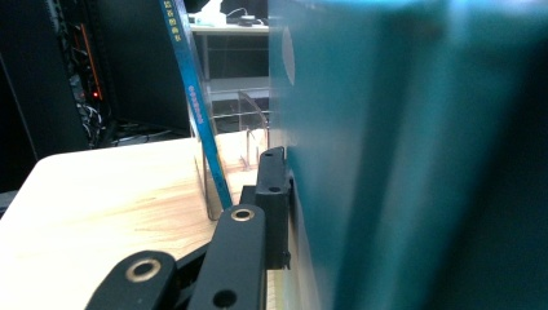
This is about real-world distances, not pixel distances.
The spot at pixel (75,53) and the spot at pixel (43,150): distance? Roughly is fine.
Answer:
Approx. 0.6 m.
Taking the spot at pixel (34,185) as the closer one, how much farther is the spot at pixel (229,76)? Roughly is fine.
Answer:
Approx. 1.6 m.
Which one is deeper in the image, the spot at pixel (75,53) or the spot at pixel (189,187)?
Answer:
The spot at pixel (75,53).
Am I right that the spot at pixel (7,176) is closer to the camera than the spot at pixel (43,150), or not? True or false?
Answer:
True.
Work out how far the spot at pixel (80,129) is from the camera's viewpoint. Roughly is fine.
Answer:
Approx. 1.3 m.
